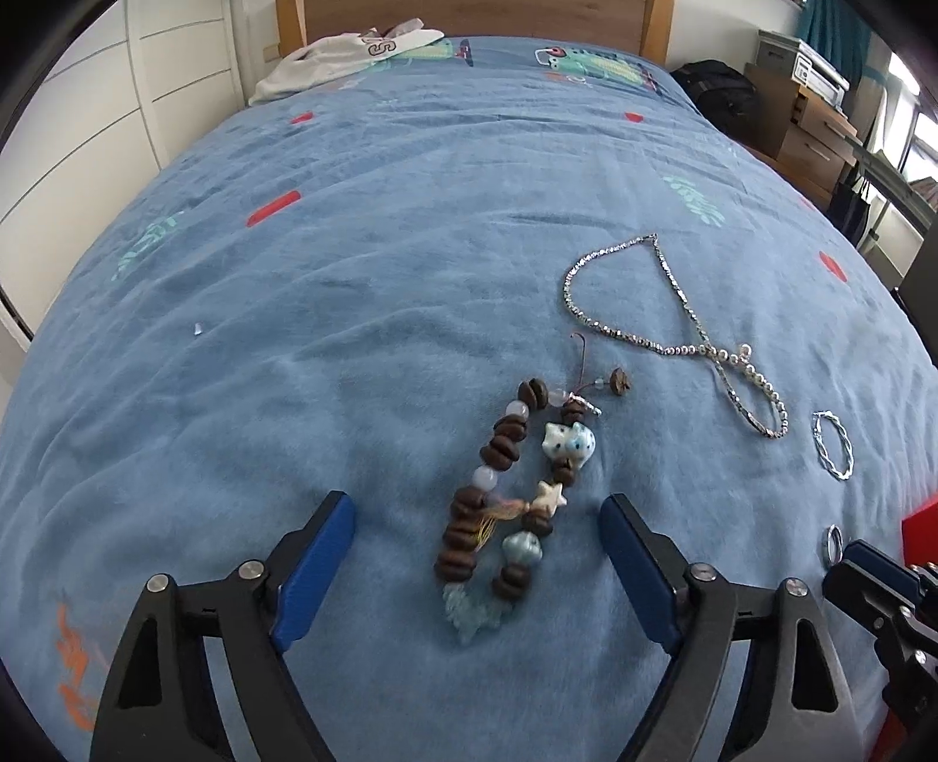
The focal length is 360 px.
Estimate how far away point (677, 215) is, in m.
0.218
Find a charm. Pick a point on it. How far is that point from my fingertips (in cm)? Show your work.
Where the fingertips would meet: pixel (476, 493), depth ~ 13.1 cm
Charm: pixel (564, 443), depth ~ 11.6 cm
Ahead = object depth - fingertip depth = 11.6 - 13.1 = -1.5 cm
Right of the fingertips ~ 2.9 cm
Down from the fingertips ~ -2.0 cm
Straight-line distance = sqrt(ahead**2 + right**2 + down**2) = sqrt((-1.5)**2 + 2.9**2 + (-2.0)**2) = 3.8 cm
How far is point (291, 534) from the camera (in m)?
0.082
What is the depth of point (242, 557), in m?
0.096
